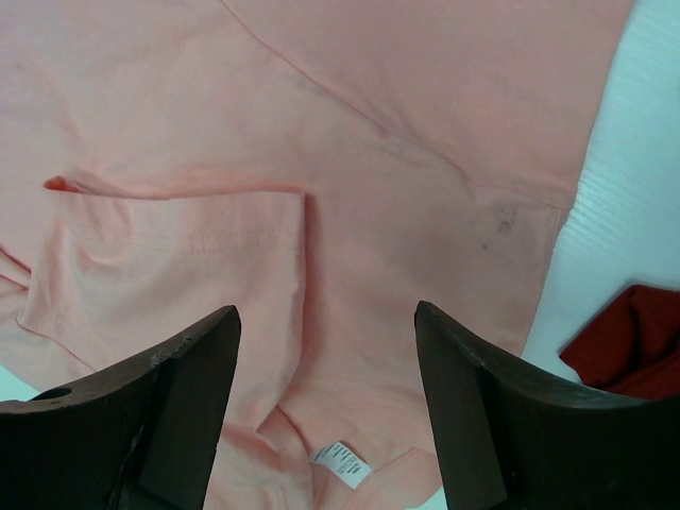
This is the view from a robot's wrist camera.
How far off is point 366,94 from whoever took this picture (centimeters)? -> 18.5 cm
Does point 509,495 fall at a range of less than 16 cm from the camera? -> yes
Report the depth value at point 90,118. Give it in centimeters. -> 22.9 cm
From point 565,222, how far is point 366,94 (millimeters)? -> 104 mm
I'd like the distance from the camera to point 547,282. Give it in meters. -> 0.190 m
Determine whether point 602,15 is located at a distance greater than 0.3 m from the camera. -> no
